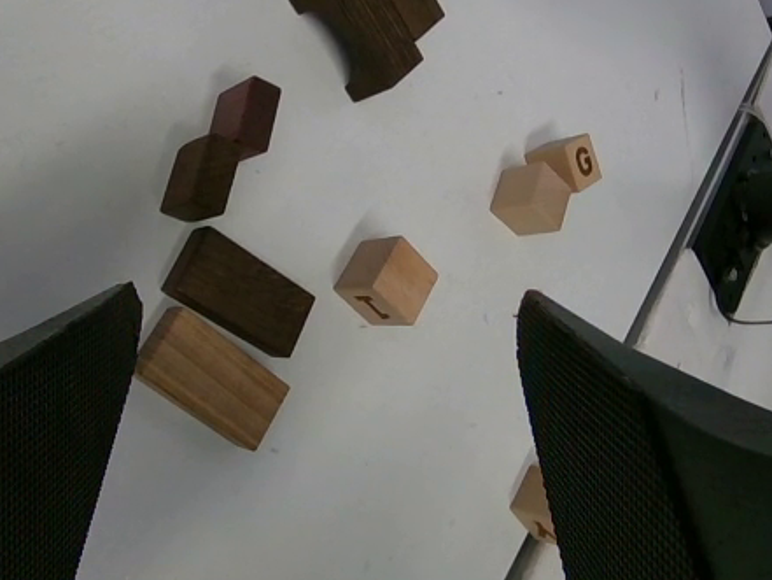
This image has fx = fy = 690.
To avoid crossing, the arm entering from the image's left edge should take which object, the tan cube at x=386, y=282 or the long dark block at x=219, y=279? Format: JSON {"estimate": "the long dark block"}
From the camera's spot, on which side of the tan cube at x=386, y=282 should I tell someone to look for the long dark block at x=219, y=279, left or right? Format: JSON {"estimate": "left"}
